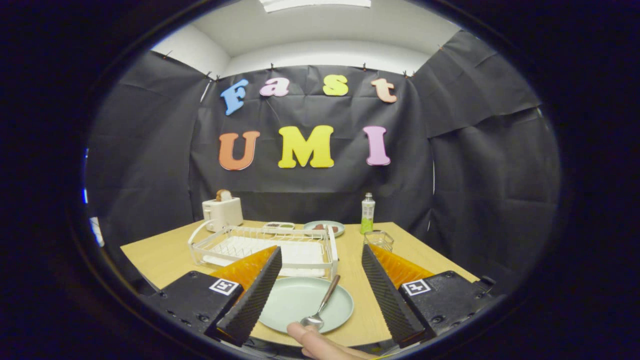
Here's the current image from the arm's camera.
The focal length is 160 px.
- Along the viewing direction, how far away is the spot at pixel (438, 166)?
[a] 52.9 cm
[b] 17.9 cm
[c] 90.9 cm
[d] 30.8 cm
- [c]
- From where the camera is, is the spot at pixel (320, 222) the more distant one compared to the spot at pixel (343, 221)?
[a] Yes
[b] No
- [b]
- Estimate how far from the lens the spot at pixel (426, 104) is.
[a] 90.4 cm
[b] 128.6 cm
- [a]
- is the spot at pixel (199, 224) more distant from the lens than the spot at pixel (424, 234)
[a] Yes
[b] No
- [b]
